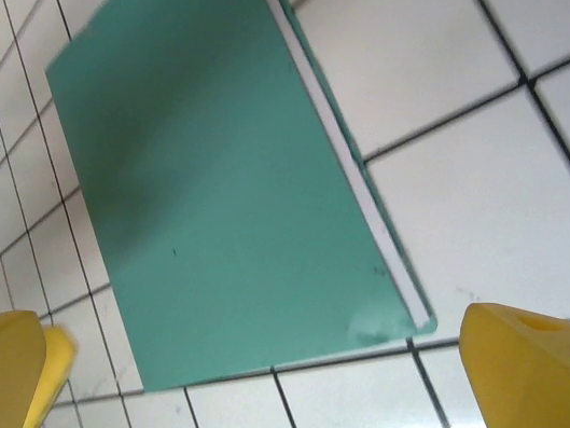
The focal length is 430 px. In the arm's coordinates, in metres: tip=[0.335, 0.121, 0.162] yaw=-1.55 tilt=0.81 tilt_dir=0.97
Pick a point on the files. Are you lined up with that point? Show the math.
Files: at (367, 198)
Where the gripper would land if it went straight down: (445, 234)
Gap right in the picture ~ -0.038 m
Gap up in the picture ~ 0.016 m
Picture right, in the arm's axes = (cos(yaw), sin(yaw)) = (cos(-1.55), sin(-1.55)) = (0.021, -1.000)
Picture up, in the arm's axes = (-sin(yaw), cos(yaw)) = (1.000, 0.021)
Move = gap right * picture right + gap up * picture up = -0.038 * (0.021, -1.000) + 0.016 * (1.000, 0.021) = (0.015, 0.038) m
Target = tip + move = (0.335, 0.121) + (0.015, 0.038) = (0.350, 0.159) m
Length of the move = sqrt(0.015**2 + 0.038**2) = 0.041 m
Lined up (within 0.02 m)? 0.041 >= 0.02, so no
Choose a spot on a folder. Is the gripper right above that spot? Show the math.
Folder: at (219, 191)
Where the gripper would land if it went straight down: (445, 234)
Gap right in the picture ~ -0.145 m
Gap up in the picture ~ 0.018 m
Picture right, in the arm's axes = (cos(yaw), sin(yaw)) = (cos(-1.55), sin(-1.55)) = (0.021, -1.000)
Picture up, in the arm's axes = (-sin(yaw), cos(yaw)) = (1.000, 0.021)
Move = gap right * picture right + gap up * picture up = -0.145 * (0.021, -1.000) + 0.018 * (1.000, 0.021) = (0.015, 0.145) m
Target = tip + move = (0.335, 0.121) + (0.015, 0.145) = (0.350, 0.266) m
Length of the move = sqrt(0.015**2 + 0.145**2) = 0.146 m
Lined up (within 0.02 m)? 0.146 >= 0.02, so no
